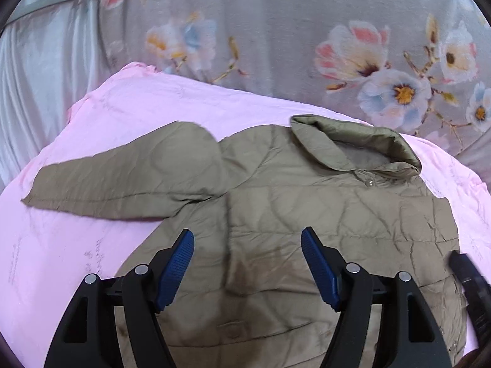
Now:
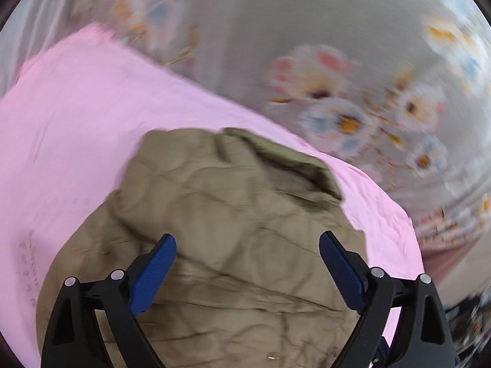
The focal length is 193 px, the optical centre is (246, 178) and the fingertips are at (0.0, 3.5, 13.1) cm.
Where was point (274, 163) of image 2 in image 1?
[348, 143]
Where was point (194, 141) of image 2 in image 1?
[268, 135]
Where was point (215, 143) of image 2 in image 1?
[289, 133]
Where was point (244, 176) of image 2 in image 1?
[323, 157]
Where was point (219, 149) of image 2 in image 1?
[294, 137]
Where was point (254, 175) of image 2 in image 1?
[333, 154]
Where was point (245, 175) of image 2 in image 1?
[324, 155]
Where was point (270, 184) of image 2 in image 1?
[350, 163]
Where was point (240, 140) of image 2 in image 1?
[310, 125]
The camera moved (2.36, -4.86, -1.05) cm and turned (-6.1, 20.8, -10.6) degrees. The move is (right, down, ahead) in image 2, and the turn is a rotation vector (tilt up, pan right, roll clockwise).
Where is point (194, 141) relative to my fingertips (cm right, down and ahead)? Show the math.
In image 1: (268, 135)
Lens distortion: small
Without the rotation = (268, 135) rotated by (6.1, -20.8, 10.6) degrees = (207, 110)
Parallax in y = 110 − 141 = -31 px
Pixels from centre = 110 − 178 = -68 px
Depth = (focal length × move down − pixels from centre × move ahead) ÷ parallax = (193 × (-4.86) − (-68) × (-1.05)) ÷ (-31) = (-937.98 − 71.4) ÷ (-31) = -1009.38 ÷ (-31) = 32.6 cm
Right of the camera ≈ -9.0 cm
Down from the camera ≈ -6.6 cm
From the fingertips = (right, down, depth) − fingertips = (-9.0, -6.6, 32.6) − (0.0, 3.5, 13.1) = (-9.0, -10.1, 19.5) cm
Between the fingers? no
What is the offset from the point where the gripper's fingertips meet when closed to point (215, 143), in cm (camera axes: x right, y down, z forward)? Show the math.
In image 1: (289, 133)
Lens distortion: small
Without the rotation = (289, 133) rotated by (6.1, -20.8, 10.6) degrees = (228, 114)
Parallax in y = 114 − 143 = -29 px
Pixels from centre = 114 − 178 = -64 px
Depth = (focal length × move down − pixels from centre × move ahead) ÷ parallax = (193 × (-4.86) − (-64) × (-1.05)) ÷ (-29) = (-937.98 − 67.2) ÷ (-29) = -1005.18 ÷ (-29) = 34.7 cm
Right of the camera = (x − centre x) × depth ÷ focal length = (215 − 246) × 34.7 ÷ 193 = -5.6 cm
Down from the camera = (y − centre y) × depth ÷ focal length = (143 − 178) × 34.7 ÷ 193 = -6.3 cm
From the fingertips = (right, down, depth) − fingertips = (-5.6, -6.3, 34.7) − (0.0, 3.5, 13.1) = (-5.6, -9.8, 21.6) cm
Between the fingers? no
